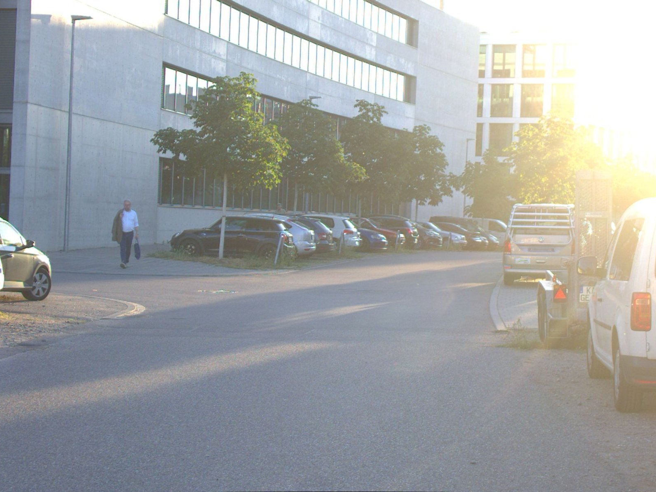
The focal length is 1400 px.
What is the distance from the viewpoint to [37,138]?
40.0m

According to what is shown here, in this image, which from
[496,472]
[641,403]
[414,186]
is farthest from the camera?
[414,186]

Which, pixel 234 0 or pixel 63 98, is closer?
pixel 63 98

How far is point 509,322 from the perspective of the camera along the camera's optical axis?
22.4 m

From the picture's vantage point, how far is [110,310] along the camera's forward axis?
23.8 metres

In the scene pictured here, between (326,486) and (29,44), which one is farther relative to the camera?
(29,44)

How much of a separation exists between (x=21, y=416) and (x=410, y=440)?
10.3ft

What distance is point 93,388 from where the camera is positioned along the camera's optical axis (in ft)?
43.0

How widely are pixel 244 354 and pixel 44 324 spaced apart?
455 centimetres

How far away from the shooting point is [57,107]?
41.2 m

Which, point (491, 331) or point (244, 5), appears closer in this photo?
point (491, 331)

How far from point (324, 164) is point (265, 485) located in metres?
42.4

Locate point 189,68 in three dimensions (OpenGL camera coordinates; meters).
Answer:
(-5.32, 6.76, -53.74)

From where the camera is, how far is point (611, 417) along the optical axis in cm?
1170

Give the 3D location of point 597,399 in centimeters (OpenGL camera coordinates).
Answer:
(251, -141, -1305)

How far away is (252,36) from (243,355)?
4586 centimetres

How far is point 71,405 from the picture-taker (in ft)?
38.9

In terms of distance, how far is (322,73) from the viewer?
70.1 metres

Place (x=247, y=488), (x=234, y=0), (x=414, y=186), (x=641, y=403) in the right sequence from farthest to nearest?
(x=414, y=186)
(x=234, y=0)
(x=641, y=403)
(x=247, y=488)

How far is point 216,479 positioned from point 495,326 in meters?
13.7

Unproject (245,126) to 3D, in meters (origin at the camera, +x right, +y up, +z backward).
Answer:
(-2.38, 3.42, -40.60)

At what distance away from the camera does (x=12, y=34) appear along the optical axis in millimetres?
42941

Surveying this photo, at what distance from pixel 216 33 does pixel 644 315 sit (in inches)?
1834
